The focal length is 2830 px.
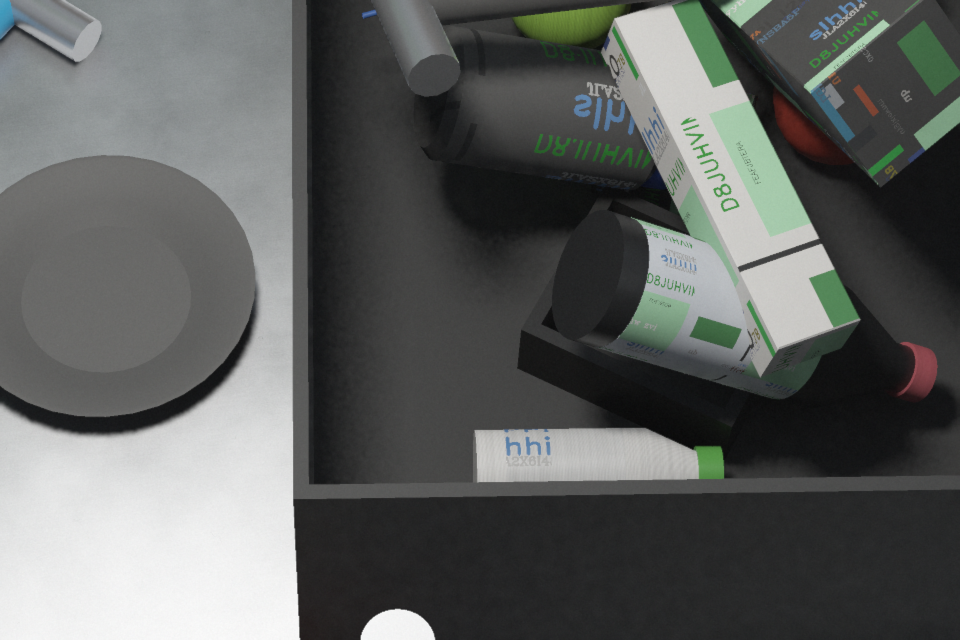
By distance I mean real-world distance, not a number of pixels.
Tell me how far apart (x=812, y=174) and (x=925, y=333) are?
4.60 inches

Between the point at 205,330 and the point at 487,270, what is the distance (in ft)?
0.53

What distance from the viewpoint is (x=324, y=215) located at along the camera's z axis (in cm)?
158.1

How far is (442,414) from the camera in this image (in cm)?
152.2

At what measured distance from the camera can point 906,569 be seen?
1.34 meters

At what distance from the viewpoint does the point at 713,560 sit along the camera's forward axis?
1.33 meters

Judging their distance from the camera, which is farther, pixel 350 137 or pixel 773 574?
pixel 350 137

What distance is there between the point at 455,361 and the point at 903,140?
11.15 inches

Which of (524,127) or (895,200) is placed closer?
(524,127)

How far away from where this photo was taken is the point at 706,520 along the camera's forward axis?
1288 millimetres

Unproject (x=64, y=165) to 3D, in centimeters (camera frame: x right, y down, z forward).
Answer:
(-23.1, -8.6, 156.9)

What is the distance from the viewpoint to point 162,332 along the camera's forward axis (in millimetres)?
1539

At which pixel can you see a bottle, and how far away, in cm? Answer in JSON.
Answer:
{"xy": [704, 321], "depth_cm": 140.8}

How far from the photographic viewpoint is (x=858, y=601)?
4.508 ft

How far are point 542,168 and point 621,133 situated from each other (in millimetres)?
46

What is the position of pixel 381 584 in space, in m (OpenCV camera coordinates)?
(-0.047, 0.125, 1.337)

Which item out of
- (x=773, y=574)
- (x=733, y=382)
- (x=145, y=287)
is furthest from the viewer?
(x=145, y=287)

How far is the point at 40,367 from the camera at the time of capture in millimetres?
1520

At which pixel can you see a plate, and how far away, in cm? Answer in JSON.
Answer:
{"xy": [117, 285], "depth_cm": 155.2}
